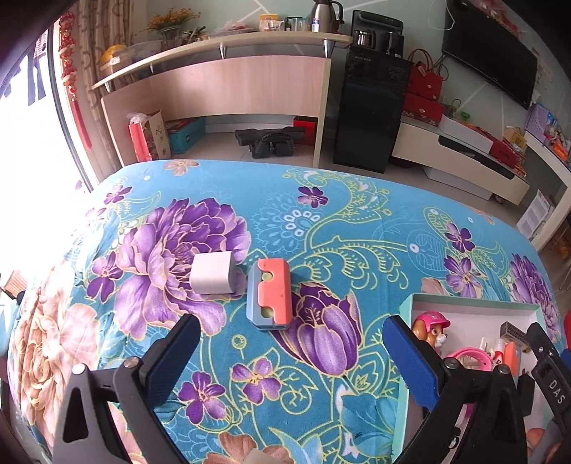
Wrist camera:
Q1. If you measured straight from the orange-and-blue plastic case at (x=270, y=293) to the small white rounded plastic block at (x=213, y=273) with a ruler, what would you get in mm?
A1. 60 millimeters

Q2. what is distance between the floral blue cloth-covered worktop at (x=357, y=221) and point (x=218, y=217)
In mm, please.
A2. 187 millimeters

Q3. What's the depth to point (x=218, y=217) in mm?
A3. 284 millimeters

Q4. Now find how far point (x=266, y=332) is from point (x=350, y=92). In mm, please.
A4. 1149 millimeters

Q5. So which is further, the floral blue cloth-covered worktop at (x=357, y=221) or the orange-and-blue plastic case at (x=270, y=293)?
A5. The floral blue cloth-covered worktop

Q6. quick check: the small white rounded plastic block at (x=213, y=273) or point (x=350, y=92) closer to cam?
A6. The small white rounded plastic block at (x=213, y=273)

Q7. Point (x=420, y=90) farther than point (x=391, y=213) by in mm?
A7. 586 millimeters

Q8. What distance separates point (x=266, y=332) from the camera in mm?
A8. 196 millimeters

